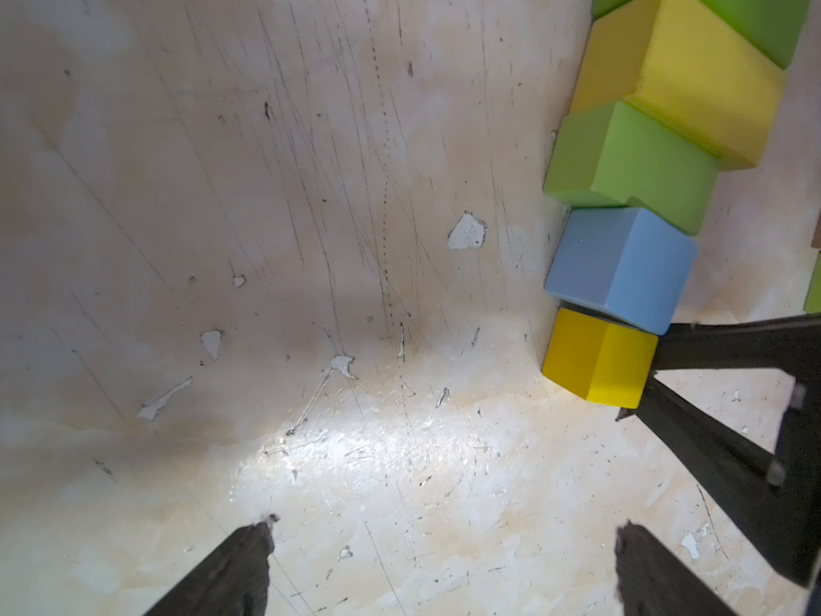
Any idea how far the green block located at (621,161) is from the light blue cube located at (621,267)?
28 mm

Need to know how long the green block located at (621,161) is before moving on.
54 mm

Along the viewing direction, how far away is the green block located at (621,161)?
120 mm

